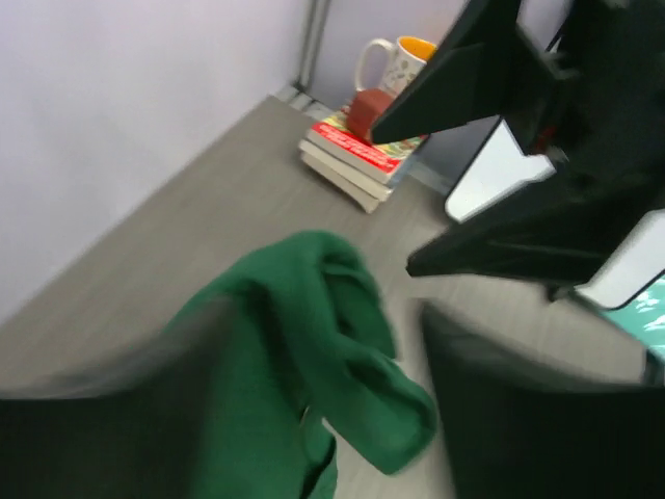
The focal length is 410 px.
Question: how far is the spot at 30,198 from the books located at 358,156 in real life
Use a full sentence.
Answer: The straight-line distance between the books located at 358,156 and the spot at 30,198 is 14.8 in.

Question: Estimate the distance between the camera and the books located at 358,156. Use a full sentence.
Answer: In this image, the depth of the books located at 358,156 is roughly 22.1 in.

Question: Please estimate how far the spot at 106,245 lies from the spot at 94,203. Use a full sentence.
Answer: The estimated distance from the spot at 94,203 to the spot at 106,245 is 2.3 in.

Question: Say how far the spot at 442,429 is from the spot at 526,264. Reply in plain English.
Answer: Straight-line distance, the spot at 442,429 to the spot at 526,264: 4.0 in.

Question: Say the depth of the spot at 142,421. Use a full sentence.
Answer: Looking through the camera, the spot at 142,421 is about 2.8 in away.

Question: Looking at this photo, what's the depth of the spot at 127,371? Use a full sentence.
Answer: The distance between the lens and the spot at 127,371 is 3.1 in.

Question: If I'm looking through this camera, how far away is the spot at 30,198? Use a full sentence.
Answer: Measured from the camera, the spot at 30,198 is 14.4 in away.

